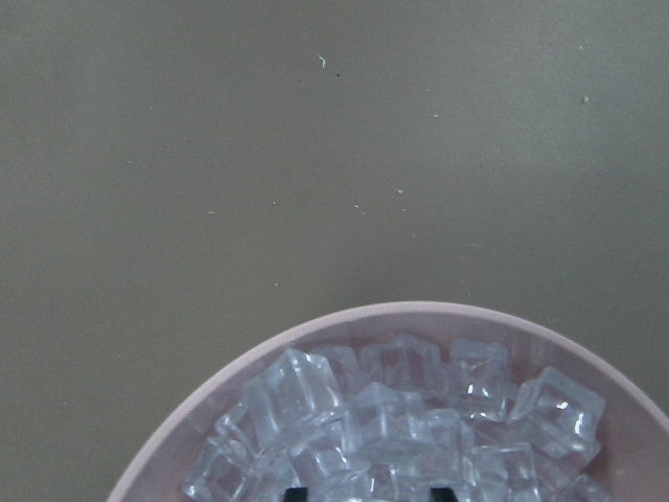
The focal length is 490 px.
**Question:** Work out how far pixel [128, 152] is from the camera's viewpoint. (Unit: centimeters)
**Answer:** 24.8

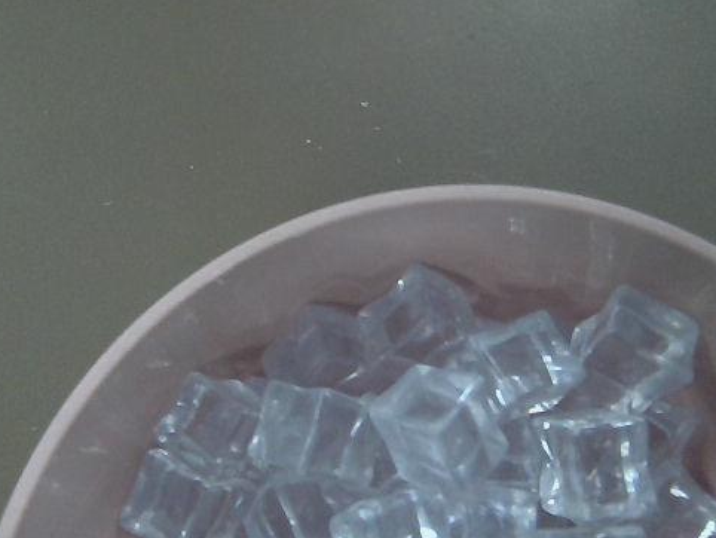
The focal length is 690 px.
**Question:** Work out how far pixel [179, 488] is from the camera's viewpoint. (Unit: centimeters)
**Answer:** 16.1

